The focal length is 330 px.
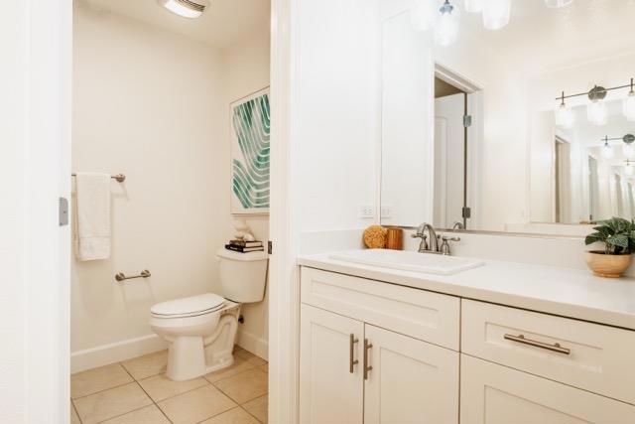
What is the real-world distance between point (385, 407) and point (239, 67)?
2.51m

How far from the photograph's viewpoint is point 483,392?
876 millimetres

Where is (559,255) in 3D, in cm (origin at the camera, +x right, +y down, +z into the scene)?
(90, 16, 124)

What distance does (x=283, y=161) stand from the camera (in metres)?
1.41

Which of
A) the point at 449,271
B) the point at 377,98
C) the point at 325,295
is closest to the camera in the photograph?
the point at 449,271

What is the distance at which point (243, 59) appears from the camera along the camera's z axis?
8.51 feet

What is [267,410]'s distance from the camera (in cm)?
176

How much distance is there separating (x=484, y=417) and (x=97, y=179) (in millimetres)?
2370

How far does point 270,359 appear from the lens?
4.83ft

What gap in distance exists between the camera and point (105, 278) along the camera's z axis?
2.25 metres

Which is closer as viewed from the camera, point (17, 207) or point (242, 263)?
point (17, 207)

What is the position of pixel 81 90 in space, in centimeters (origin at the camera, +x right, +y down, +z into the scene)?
(-153, -79, 216)

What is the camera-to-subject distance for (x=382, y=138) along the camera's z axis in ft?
6.00

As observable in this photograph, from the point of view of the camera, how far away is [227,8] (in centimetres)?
222

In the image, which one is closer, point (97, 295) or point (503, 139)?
point (503, 139)

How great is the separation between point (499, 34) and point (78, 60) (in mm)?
2435

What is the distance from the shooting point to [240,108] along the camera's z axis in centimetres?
260

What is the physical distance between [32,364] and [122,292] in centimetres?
177

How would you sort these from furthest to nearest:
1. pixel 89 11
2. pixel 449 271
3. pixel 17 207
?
pixel 89 11 > pixel 449 271 > pixel 17 207

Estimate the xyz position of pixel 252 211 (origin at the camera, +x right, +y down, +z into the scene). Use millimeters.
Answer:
(-479, -7, 2455)

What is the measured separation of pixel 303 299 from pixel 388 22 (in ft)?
4.98

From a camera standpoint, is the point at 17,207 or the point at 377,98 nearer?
the point at 17,207

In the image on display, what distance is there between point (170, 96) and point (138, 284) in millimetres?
1417
